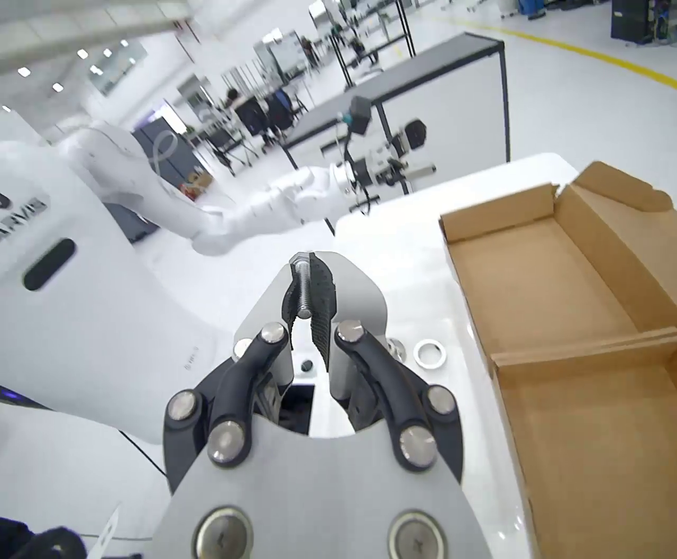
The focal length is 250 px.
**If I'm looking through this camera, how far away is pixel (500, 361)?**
0.300 meters

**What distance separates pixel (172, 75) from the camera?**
4.695 meters

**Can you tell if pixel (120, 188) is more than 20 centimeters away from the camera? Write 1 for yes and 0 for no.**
1

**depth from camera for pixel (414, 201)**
0.706 meters

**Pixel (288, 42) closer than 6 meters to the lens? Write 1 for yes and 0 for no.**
1

